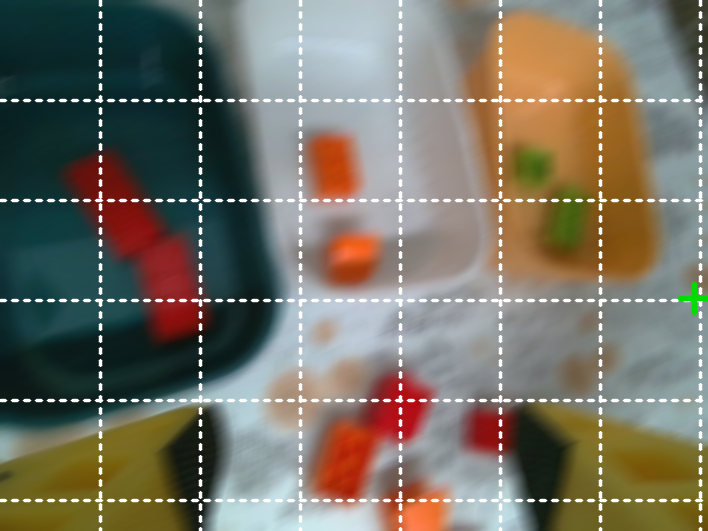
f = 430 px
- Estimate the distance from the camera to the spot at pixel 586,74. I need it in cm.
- 43.6 cm.
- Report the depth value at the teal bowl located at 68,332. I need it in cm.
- 26.6 cm.
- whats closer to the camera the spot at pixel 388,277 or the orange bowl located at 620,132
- The spot at pixel 388,277.
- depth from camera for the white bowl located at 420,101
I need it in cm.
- 37.2 cm.
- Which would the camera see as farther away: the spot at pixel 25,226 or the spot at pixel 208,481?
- The spot at pixel 25,226.
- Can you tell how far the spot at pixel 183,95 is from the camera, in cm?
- 31.8 cm.
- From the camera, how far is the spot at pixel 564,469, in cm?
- 7.0 cm.
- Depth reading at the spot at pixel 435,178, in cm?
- 36.5 cm.
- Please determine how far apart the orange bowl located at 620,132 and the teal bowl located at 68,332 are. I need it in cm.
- 49.1 cm.
